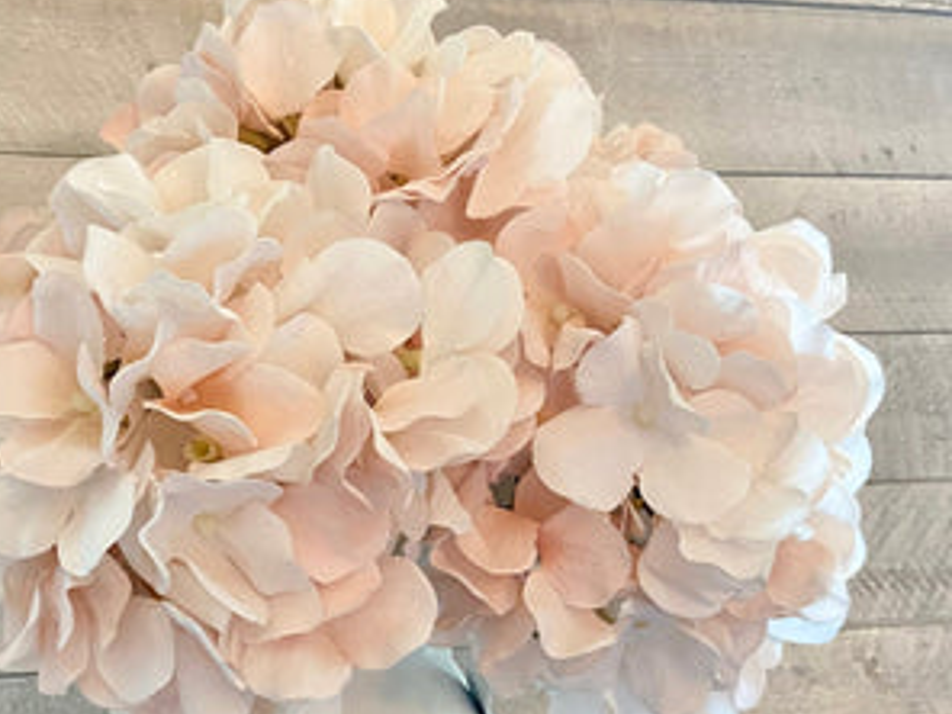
What's the distance from my viewpoint to the pink flower petal at 358,294? Answer in cm. Answer: 61.4
What's the distance to the flower bouquet from the camera position? Answer in cm. Answer: 61.7
I'm about to grab the pink flower petal at 358,294. How wide is it? Answer in cm. Answer: 3.6
